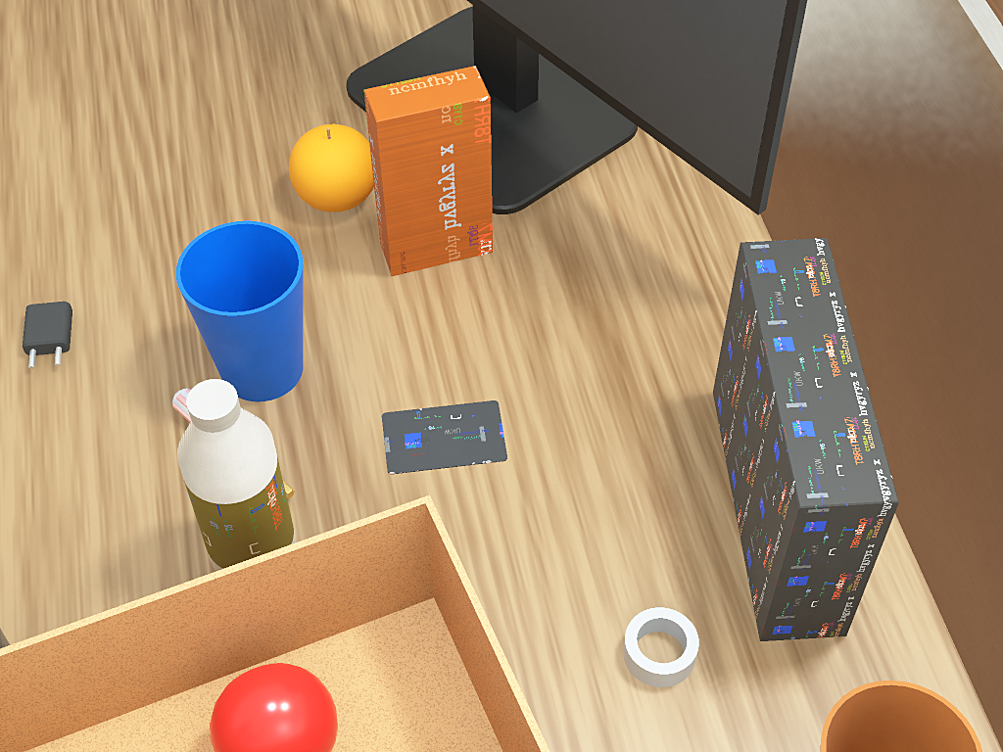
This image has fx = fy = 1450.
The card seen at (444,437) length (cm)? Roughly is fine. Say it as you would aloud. nine centimetres
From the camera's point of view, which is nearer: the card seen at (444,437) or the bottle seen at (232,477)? the bottle
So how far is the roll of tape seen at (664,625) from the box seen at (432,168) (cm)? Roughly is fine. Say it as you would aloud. thirty-seven centimetres
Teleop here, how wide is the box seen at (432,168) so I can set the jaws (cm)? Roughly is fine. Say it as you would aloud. nine centimetres
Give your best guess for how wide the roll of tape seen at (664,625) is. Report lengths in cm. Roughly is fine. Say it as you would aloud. five centimetres
